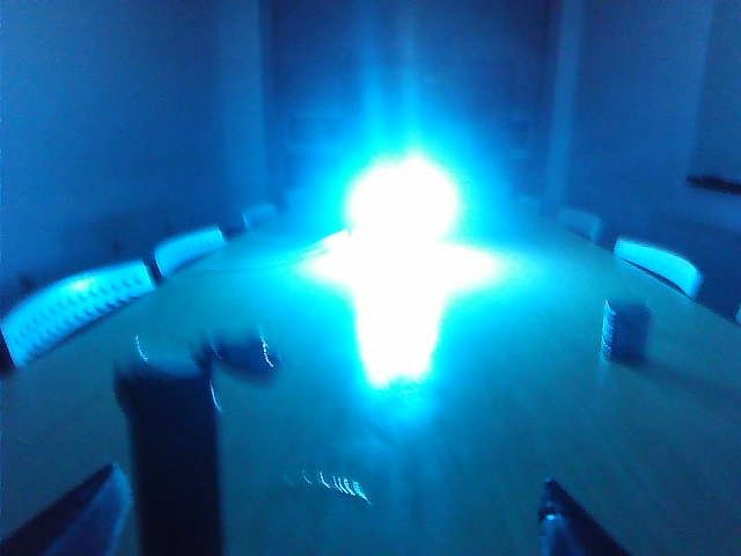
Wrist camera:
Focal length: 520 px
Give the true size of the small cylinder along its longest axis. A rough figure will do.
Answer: Estimated 10 cm.
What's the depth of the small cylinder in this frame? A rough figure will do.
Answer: That's 88 cm.
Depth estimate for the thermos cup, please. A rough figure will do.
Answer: About 39 cm from the camera.
